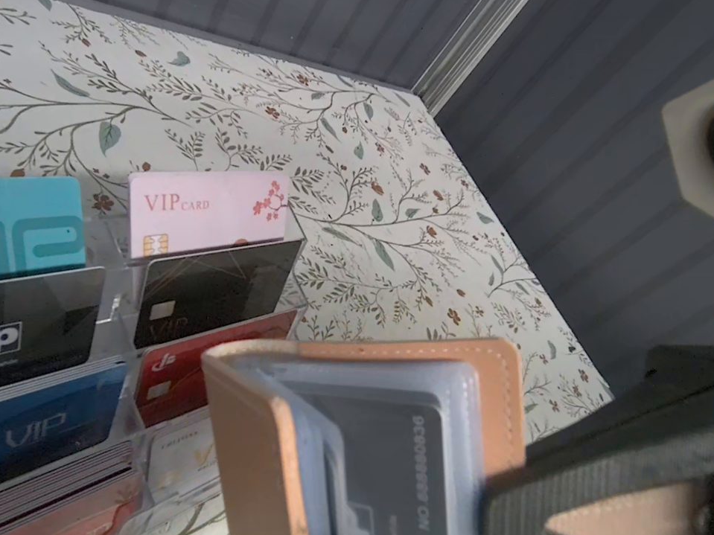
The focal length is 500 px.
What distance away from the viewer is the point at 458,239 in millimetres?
584

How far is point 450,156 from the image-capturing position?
0.70 meters

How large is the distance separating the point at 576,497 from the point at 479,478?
0.02 metres

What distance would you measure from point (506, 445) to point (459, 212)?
0.52 m

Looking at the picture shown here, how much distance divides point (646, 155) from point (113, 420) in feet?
2.08

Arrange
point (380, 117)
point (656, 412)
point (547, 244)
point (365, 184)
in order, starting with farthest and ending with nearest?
point (547, 244)
point (380, 117)
point (365, 184)
point (656, 412)

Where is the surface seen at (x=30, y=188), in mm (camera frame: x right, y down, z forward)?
(-115, -25, 173)

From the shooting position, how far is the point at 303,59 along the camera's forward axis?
2.142ft

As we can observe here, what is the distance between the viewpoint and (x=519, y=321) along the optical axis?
0.56m

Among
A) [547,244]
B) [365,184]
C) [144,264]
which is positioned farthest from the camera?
[547,244]

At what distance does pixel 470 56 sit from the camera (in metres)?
0.76

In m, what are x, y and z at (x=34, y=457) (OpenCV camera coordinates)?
(-0.129, 0.071, 0.188)

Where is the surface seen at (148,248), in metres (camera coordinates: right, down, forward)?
(-0.090, -0.007, 0.212)

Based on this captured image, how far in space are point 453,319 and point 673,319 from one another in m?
0.30

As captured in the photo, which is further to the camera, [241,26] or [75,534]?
[241,26]

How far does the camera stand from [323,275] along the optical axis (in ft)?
1.36

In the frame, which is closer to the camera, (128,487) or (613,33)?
(128,487)

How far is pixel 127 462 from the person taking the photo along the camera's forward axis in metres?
0.19

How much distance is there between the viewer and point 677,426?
4.57 inches

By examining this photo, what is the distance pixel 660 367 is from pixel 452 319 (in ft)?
1.07

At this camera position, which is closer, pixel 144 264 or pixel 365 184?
pixel 144 264

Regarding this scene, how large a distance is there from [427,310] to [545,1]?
1.506ft

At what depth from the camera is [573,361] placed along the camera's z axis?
1.917 ft
